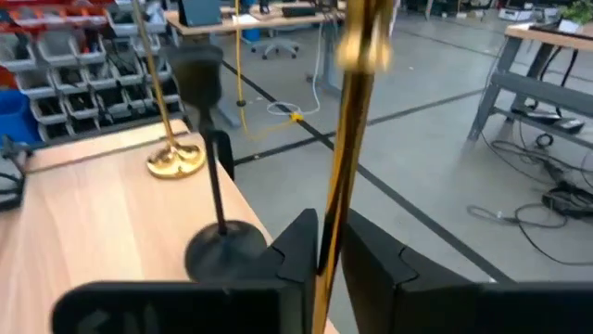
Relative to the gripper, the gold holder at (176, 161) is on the left.
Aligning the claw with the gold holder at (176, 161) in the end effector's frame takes 0.153 meters to the left and 0.058 meters down.
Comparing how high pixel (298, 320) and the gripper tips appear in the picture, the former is lower.
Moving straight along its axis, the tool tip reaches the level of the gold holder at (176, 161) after 0.234 meters.
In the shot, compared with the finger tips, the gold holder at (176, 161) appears higher.
